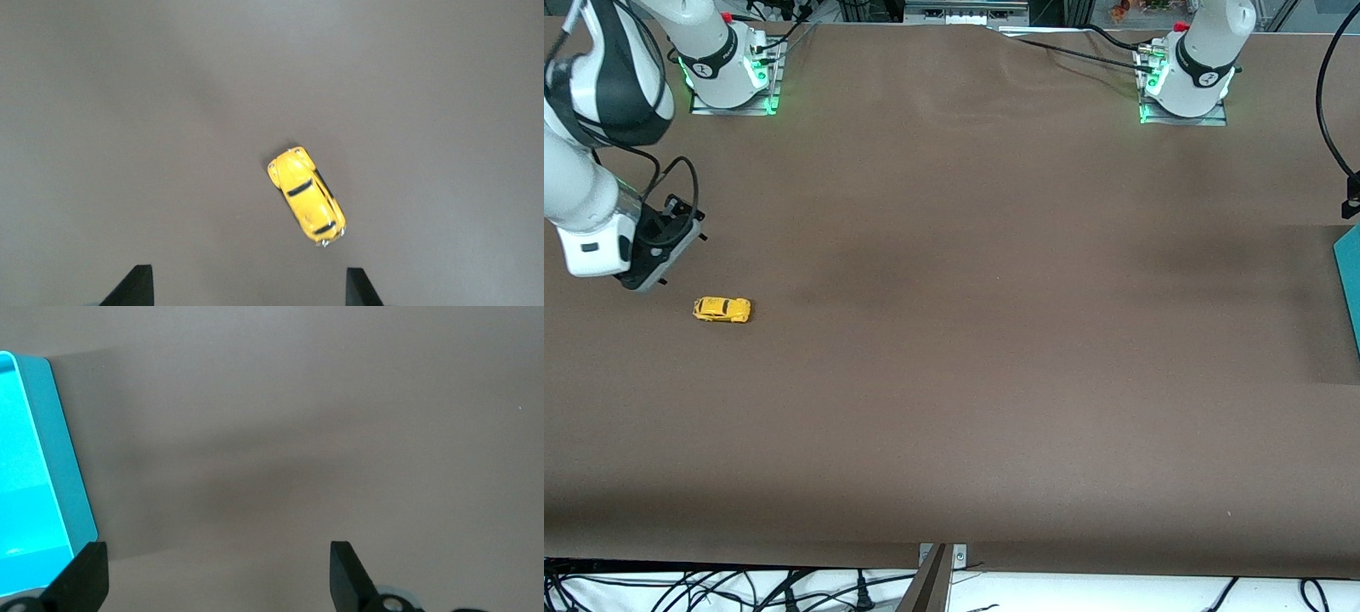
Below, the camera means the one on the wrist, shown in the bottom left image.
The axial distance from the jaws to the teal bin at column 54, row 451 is 35.2 centimetres.
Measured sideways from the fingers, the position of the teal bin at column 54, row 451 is 25.2 centimetres left.
